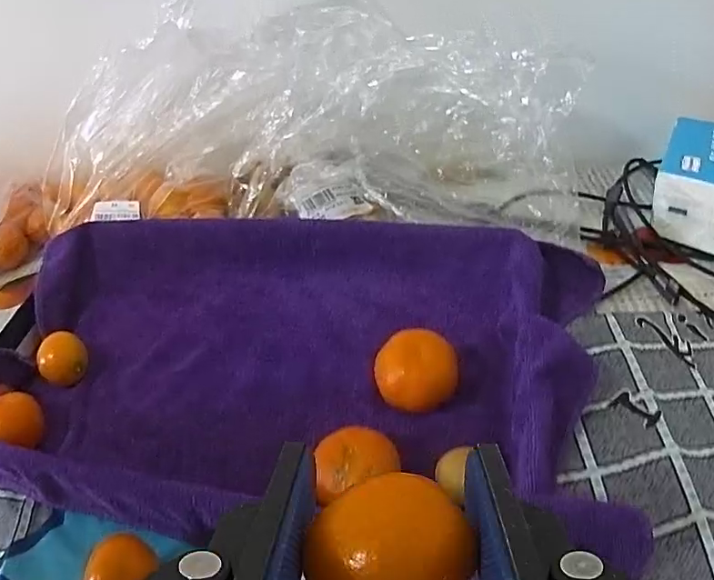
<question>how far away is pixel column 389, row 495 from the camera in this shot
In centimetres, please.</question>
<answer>~9.7 centimetres</answer>
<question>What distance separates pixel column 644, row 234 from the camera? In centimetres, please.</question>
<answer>~38.6 centimetres</answer>
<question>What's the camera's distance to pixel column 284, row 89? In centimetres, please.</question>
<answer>~42.8 centimetres</answer>
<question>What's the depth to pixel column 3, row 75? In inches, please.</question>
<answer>~17.4 inches</answer>
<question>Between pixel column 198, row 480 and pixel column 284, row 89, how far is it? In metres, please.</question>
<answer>~0.305 metres</answer>
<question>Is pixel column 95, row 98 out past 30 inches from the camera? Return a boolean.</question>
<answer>false</answer>
